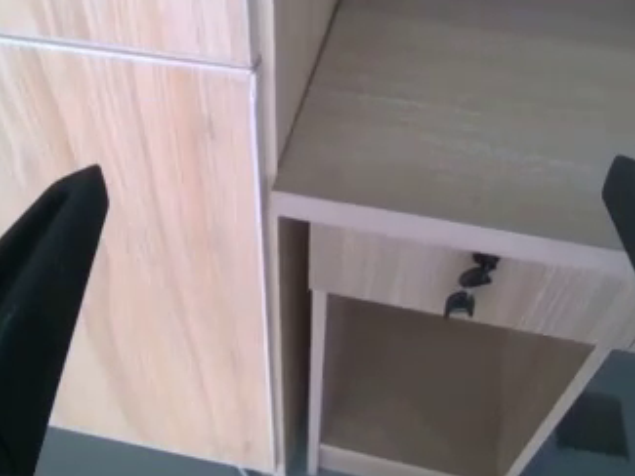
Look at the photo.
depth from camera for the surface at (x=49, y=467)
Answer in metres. ~0.964 m
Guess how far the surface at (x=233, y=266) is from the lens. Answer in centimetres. ~54.1 cm
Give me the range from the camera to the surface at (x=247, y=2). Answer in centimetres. ~35.0 cm
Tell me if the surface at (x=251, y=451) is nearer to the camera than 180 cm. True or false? true
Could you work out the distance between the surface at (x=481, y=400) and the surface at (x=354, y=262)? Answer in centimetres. ~50.8 cm
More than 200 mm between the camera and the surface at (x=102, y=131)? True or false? true
